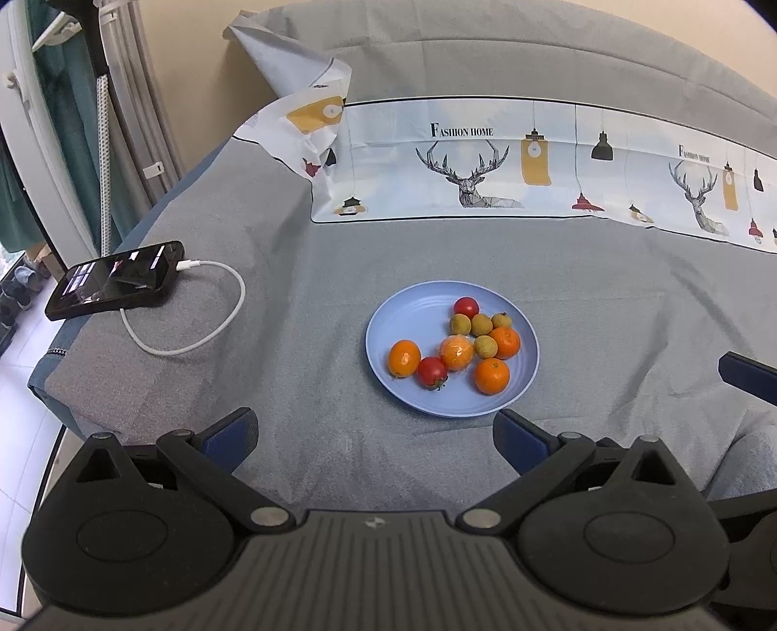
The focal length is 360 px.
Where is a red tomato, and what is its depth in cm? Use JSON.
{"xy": [432, 373], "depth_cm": 36.4}
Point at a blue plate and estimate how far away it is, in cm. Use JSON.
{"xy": [416, 314], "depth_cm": 44.3}
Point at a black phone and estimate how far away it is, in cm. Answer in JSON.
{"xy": [139, 277], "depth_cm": 27.0}
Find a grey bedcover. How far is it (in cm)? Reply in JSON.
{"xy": [635, 314], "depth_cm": 42.5}
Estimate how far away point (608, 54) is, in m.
0.475
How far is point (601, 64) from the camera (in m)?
0.493
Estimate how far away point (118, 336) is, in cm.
24.0
